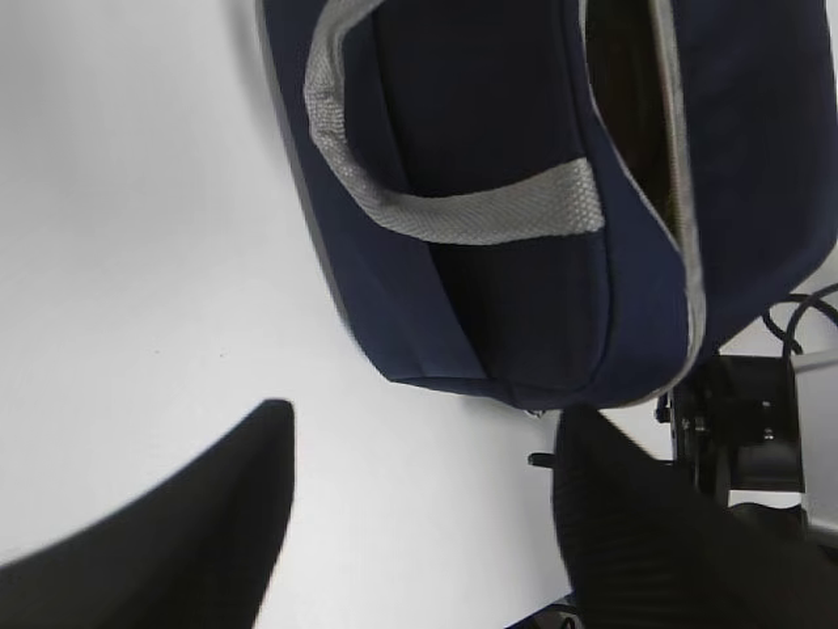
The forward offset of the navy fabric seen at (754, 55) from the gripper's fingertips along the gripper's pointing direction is 5.0 inches.
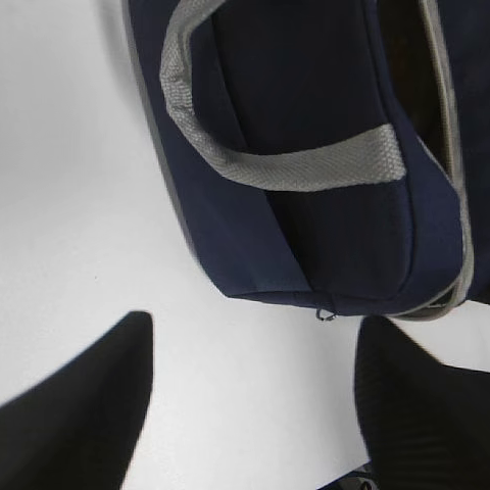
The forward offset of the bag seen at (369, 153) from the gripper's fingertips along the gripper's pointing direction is 2.2 inches.
